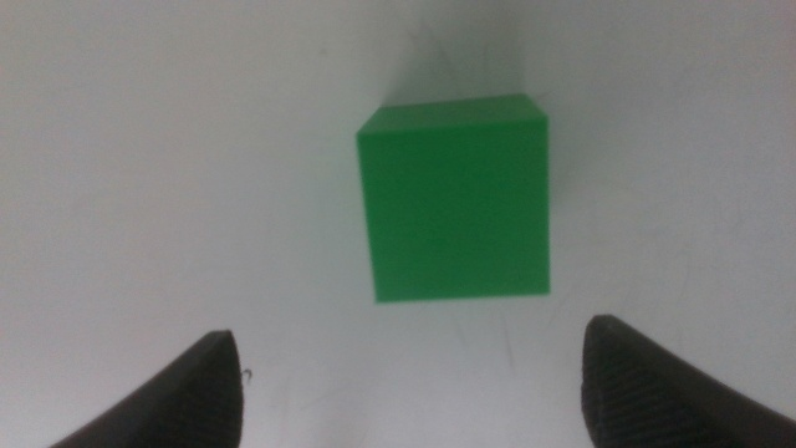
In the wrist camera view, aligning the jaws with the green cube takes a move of 0.011 m right and 0.027 m up.
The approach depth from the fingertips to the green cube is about 0.036 m.
